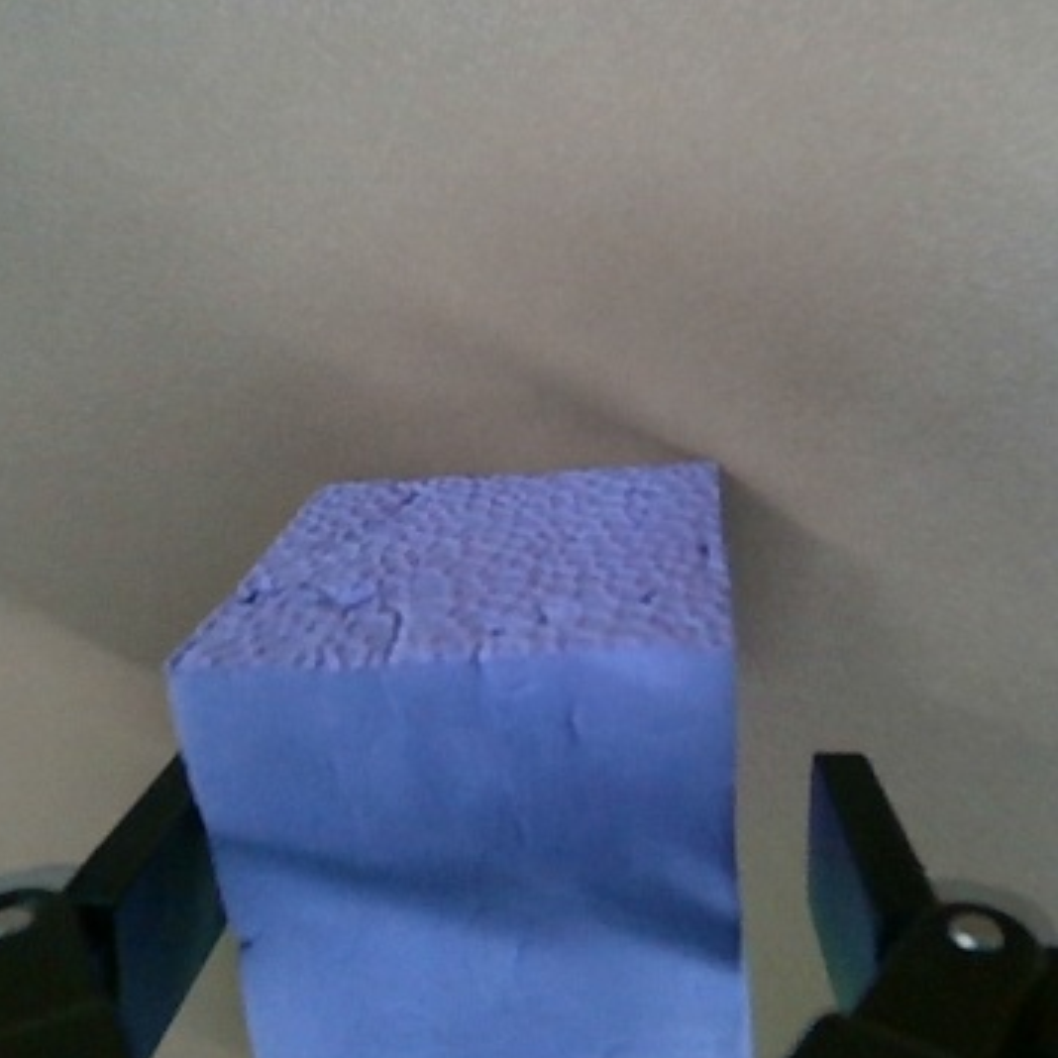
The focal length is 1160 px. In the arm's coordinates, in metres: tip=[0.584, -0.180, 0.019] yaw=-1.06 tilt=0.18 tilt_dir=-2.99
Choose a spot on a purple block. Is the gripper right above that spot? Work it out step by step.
Purple block: at (453, 711)
Going straight down, the gripper lands at: (525, 825)
Error right in the picture ≈ -0.003 m
Error up in the picture ≈ 0.038 m
Picture right, in the arm's axes = (cos(yaw), sin(yaw)) = (cos(-1.06), sin(-1.06)) = (0.489, -0.872)
Picture up, in the arm's axes = (-sin(yaw), cos(yaw)) = (0.872, 0.489)
Move = error right × picture right + error up × picture up = -0.003 × (0.489, -0.872) + 0.038 × (0.872, 0.489) = (0.032, 0.021) m
Goal = tip + move = (0.584, -0.180) + (0.032, 0.021) = (0.616, -0.159) m
Length of the move = √(0.032² + 0.021²) = 0.038 m
Lined up (within 0.02 m)? 0.038 ≥ 0.02, so no
